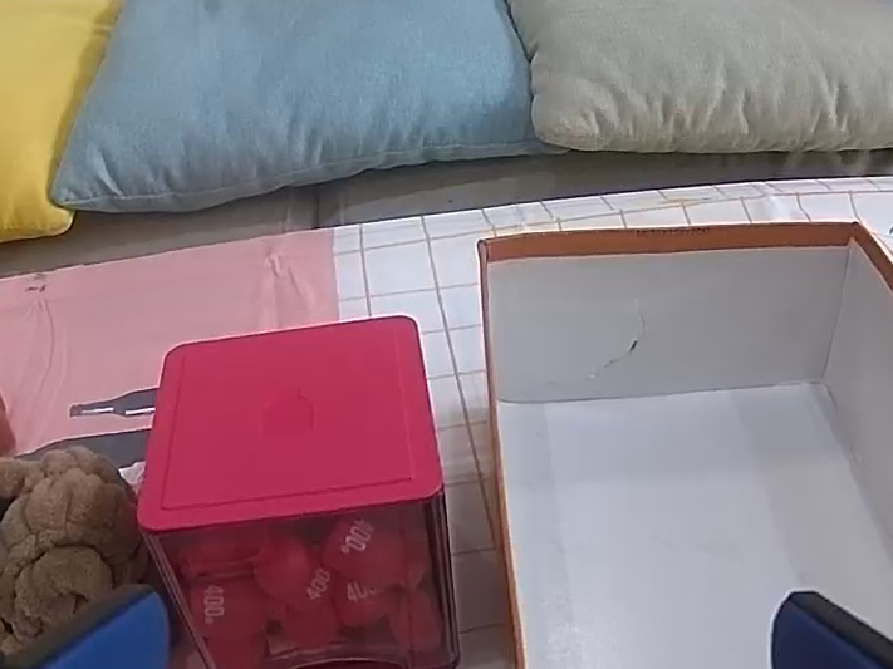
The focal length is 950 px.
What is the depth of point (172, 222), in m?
0.80
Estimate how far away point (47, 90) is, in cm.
81.5
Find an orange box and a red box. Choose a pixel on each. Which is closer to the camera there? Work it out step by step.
Orange box: pixel (735, 419), depth: about 54.7 cm
Red box: pixel (295, 482), depth: about 36.2 cm
Compare the depths: 36.2 < 54.7
Answer: red box
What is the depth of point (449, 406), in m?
0.58
